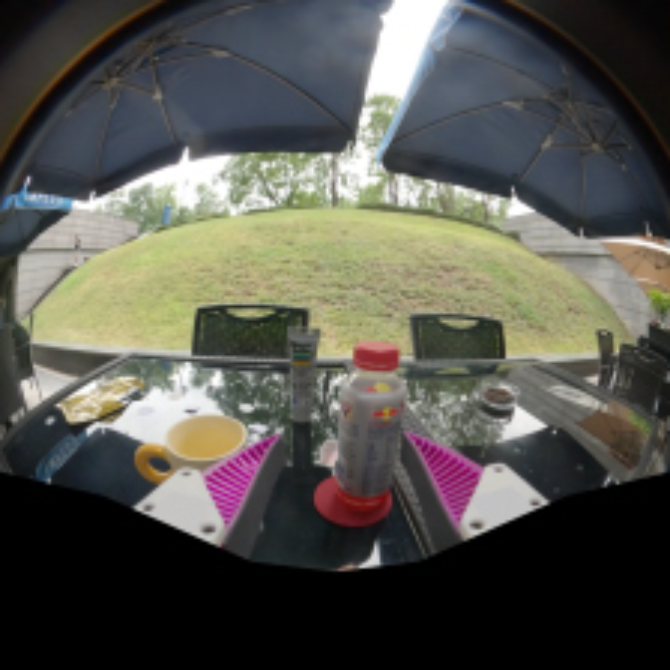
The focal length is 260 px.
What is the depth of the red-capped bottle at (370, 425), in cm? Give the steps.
True size ~ 5.3 cm
Endpoints: (338, 424), (398, 427)
Size in the image = sqrt((398 - 338)**2 + (427 - 424)**2) = 60 px
Distance from the camera = focal length * true size / size in the image = 260 * 5.3 / 60 = 23.0 cm
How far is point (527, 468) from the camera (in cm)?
26.7
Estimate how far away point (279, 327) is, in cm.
98.7
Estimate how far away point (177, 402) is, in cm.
45.0
